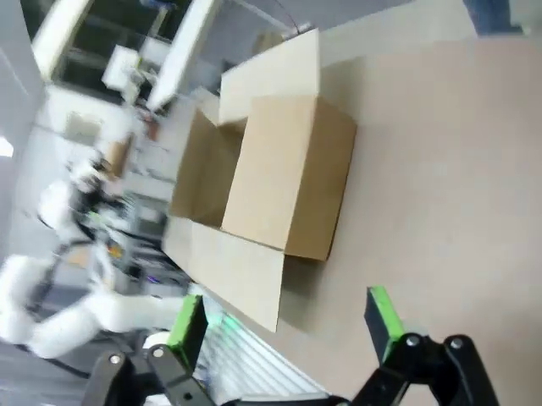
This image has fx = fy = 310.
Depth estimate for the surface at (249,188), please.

0.476 metres

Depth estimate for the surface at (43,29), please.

3.572 metres

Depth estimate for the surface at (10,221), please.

4.009 metres

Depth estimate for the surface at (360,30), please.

1.764 metres

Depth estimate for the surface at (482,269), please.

0.300 metres

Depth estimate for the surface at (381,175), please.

0.446 metres

